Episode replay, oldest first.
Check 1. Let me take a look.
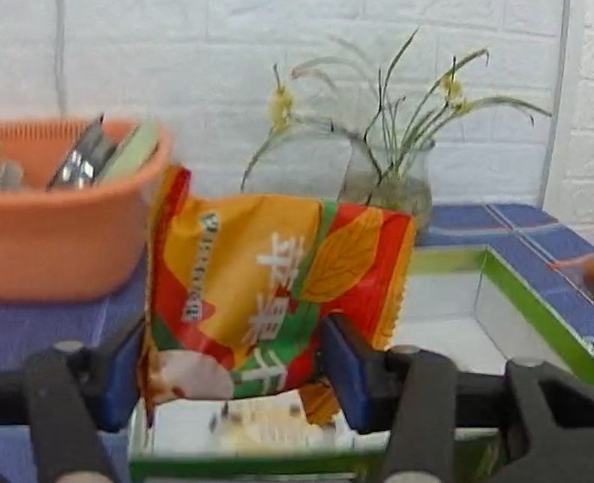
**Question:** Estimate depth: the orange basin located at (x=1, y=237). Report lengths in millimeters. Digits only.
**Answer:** 414

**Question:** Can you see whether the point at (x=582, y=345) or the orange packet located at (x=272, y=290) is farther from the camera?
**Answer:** point at (x=582, y=345)

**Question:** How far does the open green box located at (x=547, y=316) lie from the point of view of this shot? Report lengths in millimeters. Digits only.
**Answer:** 376

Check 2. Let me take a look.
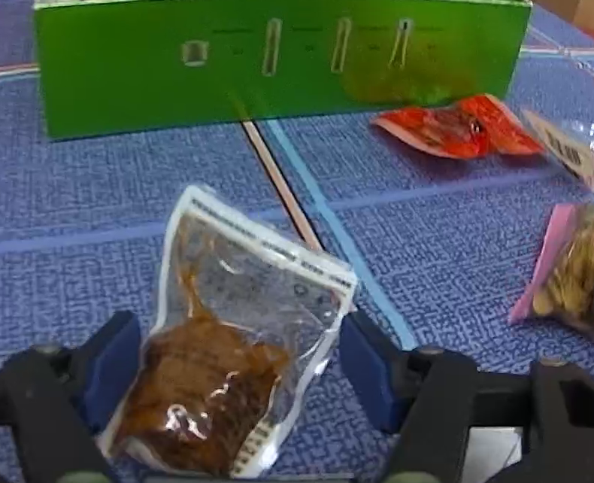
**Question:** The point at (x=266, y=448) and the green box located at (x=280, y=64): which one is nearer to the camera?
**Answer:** point at (x=266, y=448)

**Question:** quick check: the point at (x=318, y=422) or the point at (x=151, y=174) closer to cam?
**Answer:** point at (x=318, y=422)

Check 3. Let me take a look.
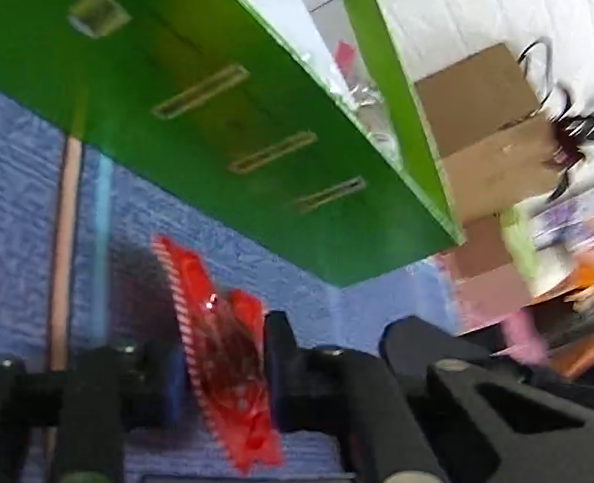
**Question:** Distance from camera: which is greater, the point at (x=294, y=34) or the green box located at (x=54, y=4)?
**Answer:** point at (x=294, y=34)

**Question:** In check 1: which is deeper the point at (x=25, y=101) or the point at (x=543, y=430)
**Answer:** point at (x=25, y=101)

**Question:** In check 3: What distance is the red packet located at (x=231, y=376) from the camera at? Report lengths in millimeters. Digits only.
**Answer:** 147

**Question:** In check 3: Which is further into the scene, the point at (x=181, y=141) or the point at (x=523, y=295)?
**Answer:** point at (x=523, y=295)

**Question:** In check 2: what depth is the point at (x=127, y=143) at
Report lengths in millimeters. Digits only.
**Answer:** 259

